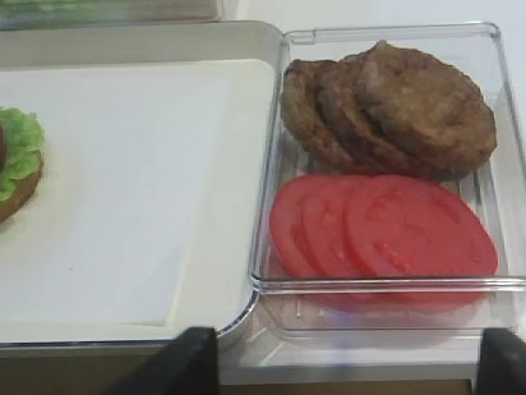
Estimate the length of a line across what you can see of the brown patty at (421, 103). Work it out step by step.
Actual span ≈ 8.6 cm
Edge pixels: (362, 68), (494, 147)
Apparent span = sqrt((494 - 362)^2 + (147 - 68)^2) = 154 px
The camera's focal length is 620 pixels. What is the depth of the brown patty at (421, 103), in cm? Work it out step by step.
Distance from the camera = focal length * actual span / apparent span = 620 * 8.6 / 154 = 34.6 cm
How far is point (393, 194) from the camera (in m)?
0.325
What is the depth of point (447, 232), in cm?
32.3
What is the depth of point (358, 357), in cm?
30.4
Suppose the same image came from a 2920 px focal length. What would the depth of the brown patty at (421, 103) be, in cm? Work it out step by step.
Distance from the camera = focal length * actual span / apparent span = 2920 * 8.6 / 154 = 163.1 cm
